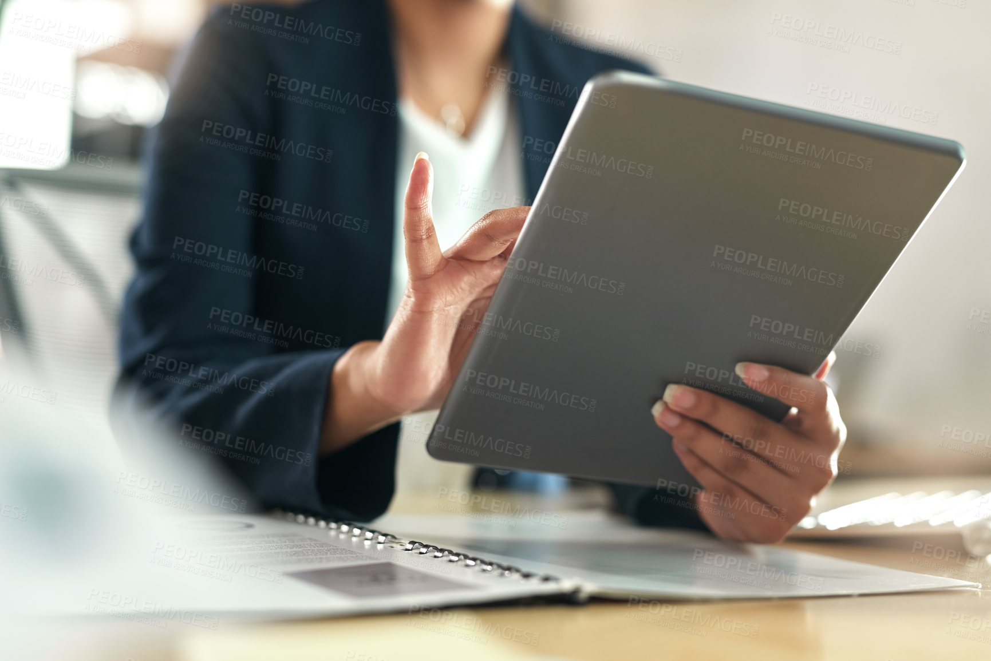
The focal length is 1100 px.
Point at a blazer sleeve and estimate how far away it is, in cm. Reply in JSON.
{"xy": [190, 288], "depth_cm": 67.6}
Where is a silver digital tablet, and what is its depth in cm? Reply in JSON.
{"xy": [681, 270], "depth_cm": 46.5}
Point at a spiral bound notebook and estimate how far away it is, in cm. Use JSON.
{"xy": [462, 568], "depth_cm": 42.5}
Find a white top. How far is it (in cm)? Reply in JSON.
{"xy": [454, 213], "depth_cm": 82.3}
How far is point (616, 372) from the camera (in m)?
0.50
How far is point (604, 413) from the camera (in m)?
0.52
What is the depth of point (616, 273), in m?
0.46
